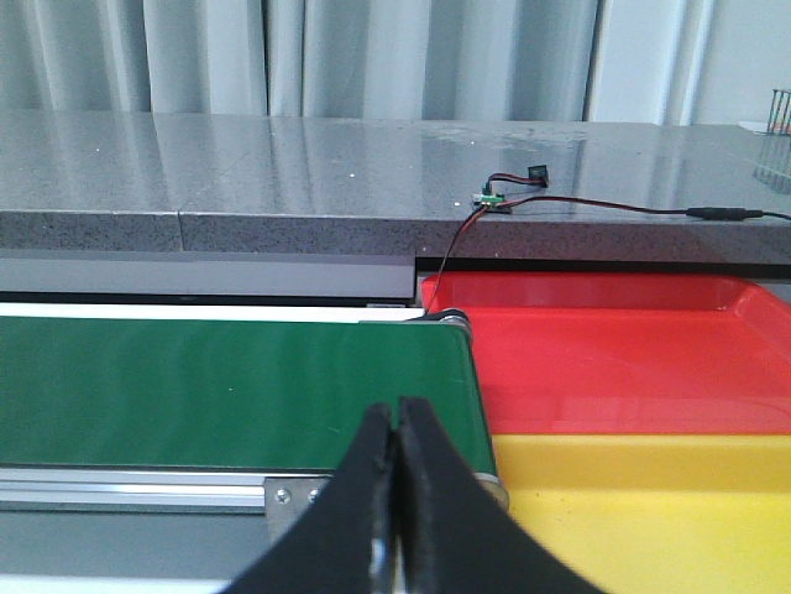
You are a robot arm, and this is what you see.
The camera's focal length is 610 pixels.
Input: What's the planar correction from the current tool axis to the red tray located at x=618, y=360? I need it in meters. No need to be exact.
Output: 0.19 m to the right; 0.17 m down.
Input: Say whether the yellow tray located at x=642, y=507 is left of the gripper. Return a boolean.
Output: False
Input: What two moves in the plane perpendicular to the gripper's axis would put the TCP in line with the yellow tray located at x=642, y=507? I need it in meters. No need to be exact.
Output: 0.14 m to the right; 0.18 m down.
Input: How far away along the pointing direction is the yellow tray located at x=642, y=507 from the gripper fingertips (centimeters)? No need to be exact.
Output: 19 cm.
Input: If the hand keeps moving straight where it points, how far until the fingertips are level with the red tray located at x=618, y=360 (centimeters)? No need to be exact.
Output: 36 cm.
